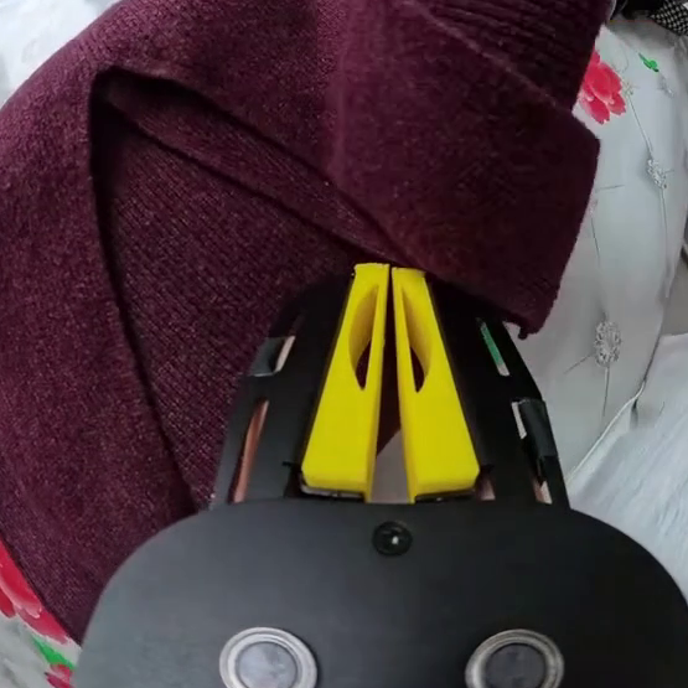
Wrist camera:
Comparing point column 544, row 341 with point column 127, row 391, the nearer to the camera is point column 127, row 391.
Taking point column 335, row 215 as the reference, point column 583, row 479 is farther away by 56mm.
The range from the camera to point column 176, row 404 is 161mm.
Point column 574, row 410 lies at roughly 219mm from the camera.
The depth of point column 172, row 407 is 161mm.
